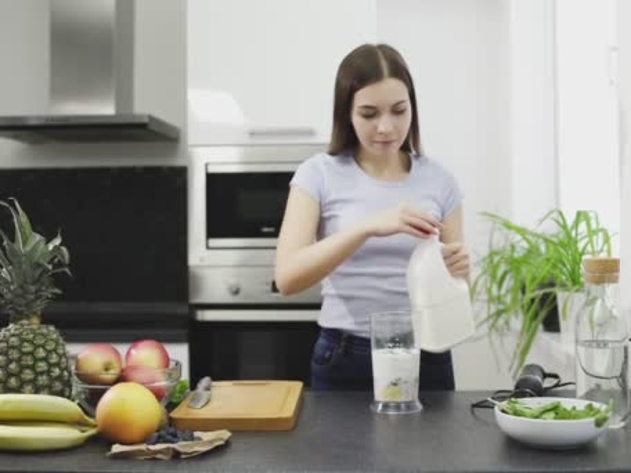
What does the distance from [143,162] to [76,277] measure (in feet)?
1.77

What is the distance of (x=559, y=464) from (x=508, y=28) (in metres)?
2.30

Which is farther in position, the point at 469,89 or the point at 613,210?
the point at 469,89

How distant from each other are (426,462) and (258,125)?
6.46 feet

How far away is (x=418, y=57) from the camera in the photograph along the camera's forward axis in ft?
10.5

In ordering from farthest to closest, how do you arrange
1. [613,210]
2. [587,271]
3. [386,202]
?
[613,210] > [386,202] > [587,271]

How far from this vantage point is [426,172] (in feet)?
5.80

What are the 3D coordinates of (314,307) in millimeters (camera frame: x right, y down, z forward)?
(-2, 254, 2859)

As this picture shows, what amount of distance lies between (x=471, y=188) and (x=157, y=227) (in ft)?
4.17

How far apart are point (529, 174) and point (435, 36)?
689 millimetres

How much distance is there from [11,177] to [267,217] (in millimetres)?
1125

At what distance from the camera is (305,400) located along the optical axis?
4.87ft

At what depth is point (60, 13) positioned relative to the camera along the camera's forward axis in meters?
3.05

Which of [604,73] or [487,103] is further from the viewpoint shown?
[487,103]

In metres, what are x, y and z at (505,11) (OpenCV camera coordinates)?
(0.74, -0.87, 3.07)

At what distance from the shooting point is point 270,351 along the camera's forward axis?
2829mm

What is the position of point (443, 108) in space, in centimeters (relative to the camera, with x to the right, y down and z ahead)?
(51, -51, 320)

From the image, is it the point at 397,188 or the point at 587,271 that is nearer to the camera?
the point at 587,271

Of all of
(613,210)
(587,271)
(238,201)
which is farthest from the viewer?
(238,201)

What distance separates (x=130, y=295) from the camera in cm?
328

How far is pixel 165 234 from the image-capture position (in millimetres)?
3260

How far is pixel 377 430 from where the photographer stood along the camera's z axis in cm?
124

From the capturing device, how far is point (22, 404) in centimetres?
118
